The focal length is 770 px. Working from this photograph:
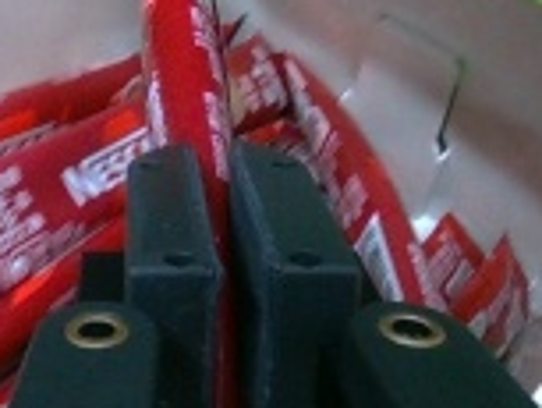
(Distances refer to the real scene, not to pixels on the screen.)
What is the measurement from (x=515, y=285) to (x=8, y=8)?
6.06 inches

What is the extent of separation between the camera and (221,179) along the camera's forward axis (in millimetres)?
102

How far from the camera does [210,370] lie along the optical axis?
0.257ft

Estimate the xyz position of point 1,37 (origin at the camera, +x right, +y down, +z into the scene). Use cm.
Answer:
(-6.3, -3.9, 17.2)

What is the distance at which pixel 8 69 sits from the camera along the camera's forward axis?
17.9cm

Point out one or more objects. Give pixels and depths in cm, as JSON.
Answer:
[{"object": "open white box", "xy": [518, 133], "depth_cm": 21.0}]

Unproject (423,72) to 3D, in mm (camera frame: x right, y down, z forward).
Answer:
(39, -35, 214)

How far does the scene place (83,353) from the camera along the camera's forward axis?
0.217 ft

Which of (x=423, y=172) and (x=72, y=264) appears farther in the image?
(x=423, y=172)

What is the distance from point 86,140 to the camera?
170mm

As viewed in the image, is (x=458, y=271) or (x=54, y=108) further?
(x=458, y=271)

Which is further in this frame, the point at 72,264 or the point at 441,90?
the point at 441,90

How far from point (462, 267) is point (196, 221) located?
0.548ft

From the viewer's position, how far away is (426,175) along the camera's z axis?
241 millimetres

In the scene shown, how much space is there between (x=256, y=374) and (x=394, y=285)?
0.045 metres

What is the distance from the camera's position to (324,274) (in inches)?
3.03

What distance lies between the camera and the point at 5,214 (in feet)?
0.485

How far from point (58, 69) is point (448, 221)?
0.126 metres
